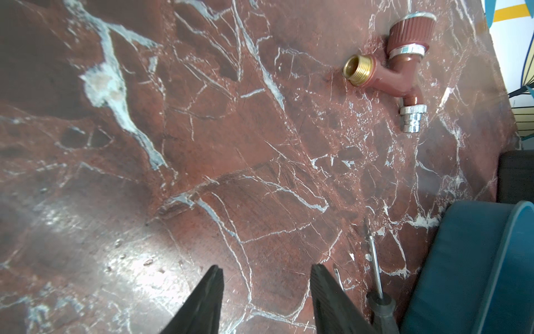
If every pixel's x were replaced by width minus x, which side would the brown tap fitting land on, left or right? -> Left.
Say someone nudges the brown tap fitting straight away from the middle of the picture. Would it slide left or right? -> Right.
